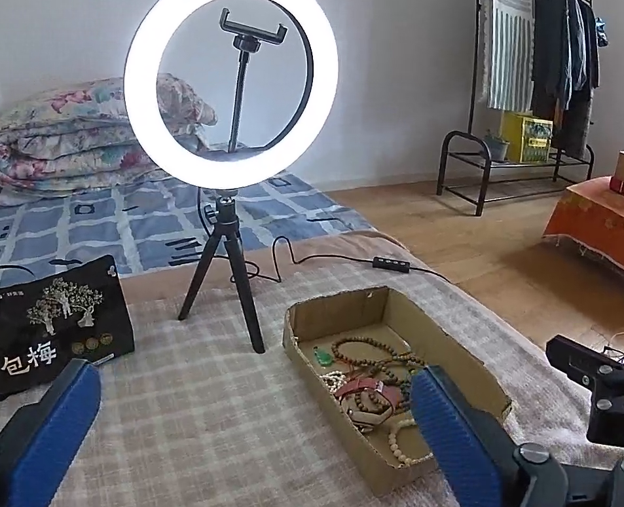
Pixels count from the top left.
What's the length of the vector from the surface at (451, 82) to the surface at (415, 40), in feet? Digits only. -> 1.3
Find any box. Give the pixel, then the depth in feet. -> (447, 338), 1.6 ft
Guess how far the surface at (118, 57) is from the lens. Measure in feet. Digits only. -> 4.5
